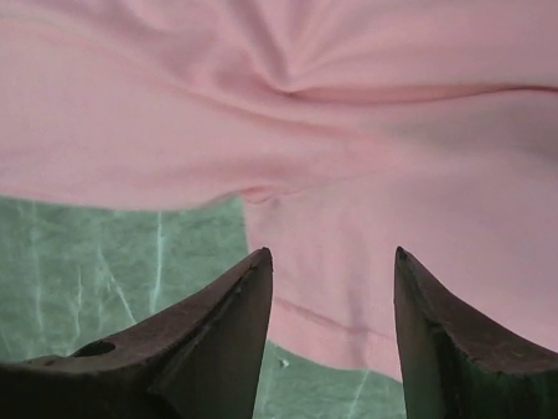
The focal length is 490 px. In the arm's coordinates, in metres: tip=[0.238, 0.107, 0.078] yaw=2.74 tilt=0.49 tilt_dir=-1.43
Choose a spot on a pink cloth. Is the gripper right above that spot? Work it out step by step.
Pink cloth: pixel (491, 89)
Spot straight below the gripper: (380, 175)
Offset right in the image ≈ 0.042 m
Offset up in the image ≈ 0.040 m
Image right, in the arm's axes = (cos(yaw), sin(yaw)) = (cos(2.74), sin(2.74)) = (-0.920, 0.391)
Image up, in the arm's axes = (-sin(yaw), cos(yaw)) = (-0.391, -0.920)
Move = offset right × image right + offset up × image up = 0.042 × (-0.920, 0.391) + 0.040 × (-0.391, -0.920) = (-0.054, -0.020) m
Target = tip + move = (0.238, 0.107) + (-0.054, -0.020) = (0.184, 0.087) m
Length of the move = √((-0.054)² + (-0.020)²) = 0.058 m
Lined up (within 0.02 m)? 0.058 ≥ 0.02, so no
